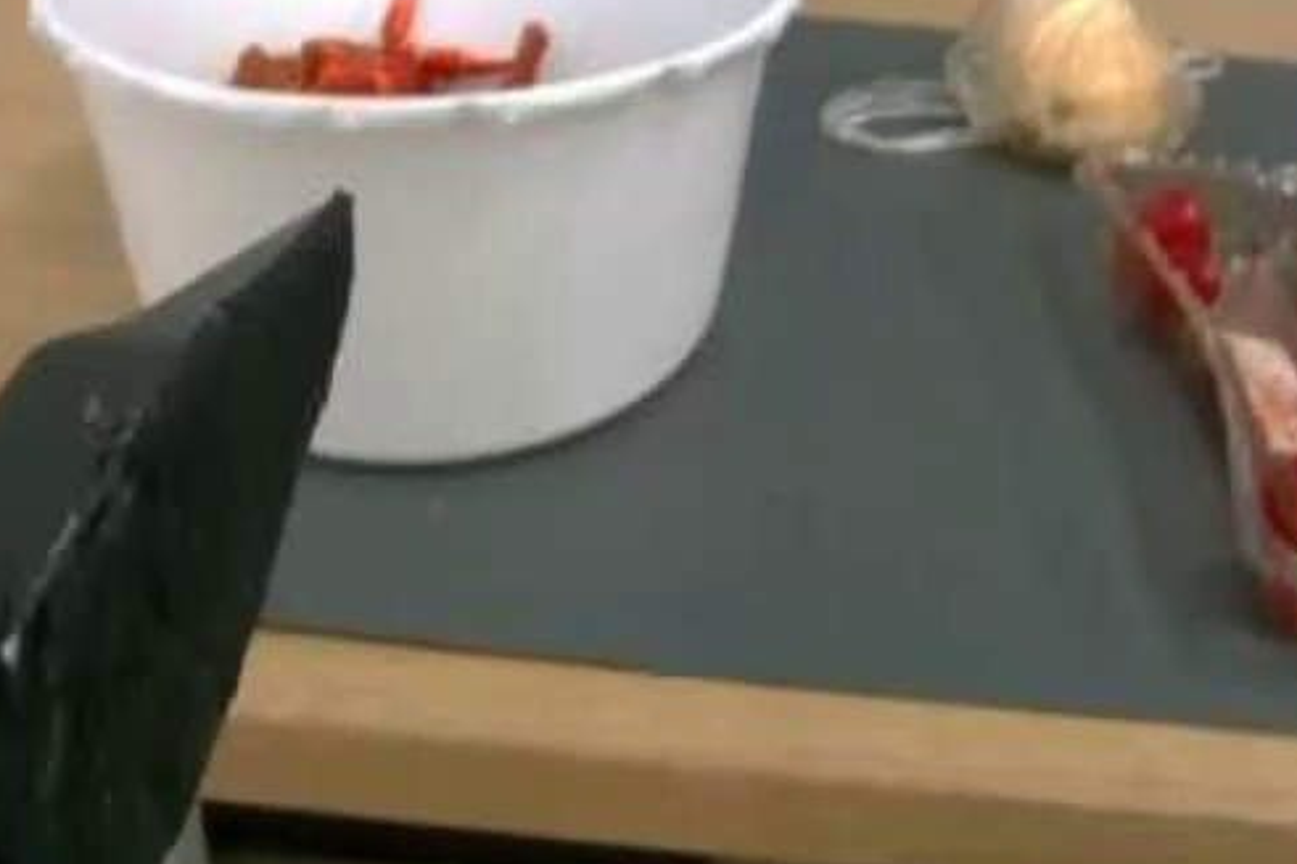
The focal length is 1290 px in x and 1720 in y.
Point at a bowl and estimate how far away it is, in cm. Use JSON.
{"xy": [548, 225], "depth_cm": 33.6}
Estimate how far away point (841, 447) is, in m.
0.387
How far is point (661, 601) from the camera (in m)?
0.336
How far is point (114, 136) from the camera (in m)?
0.337
